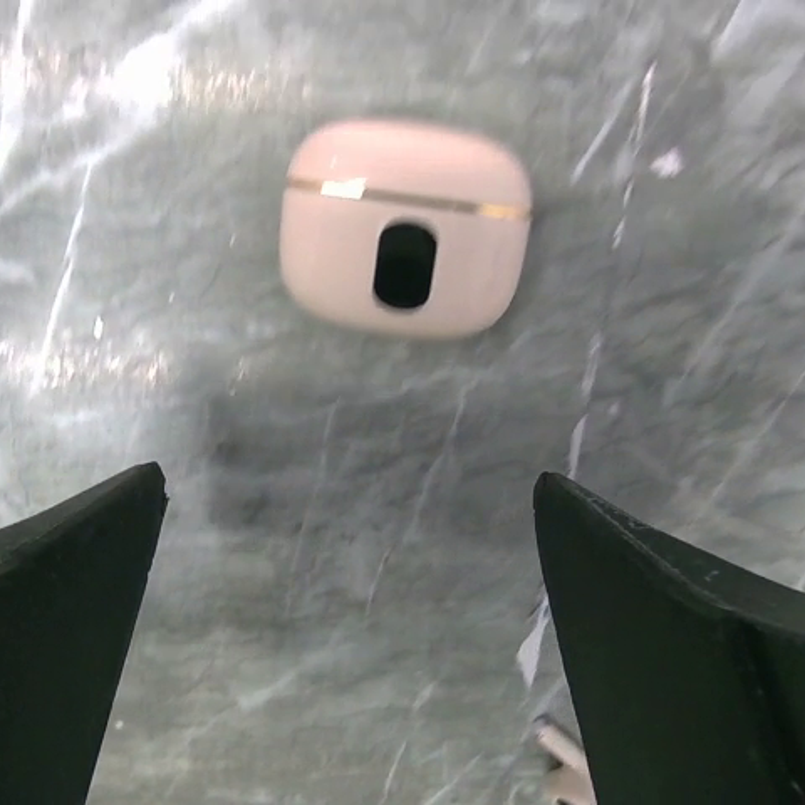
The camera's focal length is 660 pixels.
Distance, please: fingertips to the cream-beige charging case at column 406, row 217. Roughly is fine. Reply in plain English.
The straight-line distance between the gripper tips and the cream-beige charging case is 6 cm.
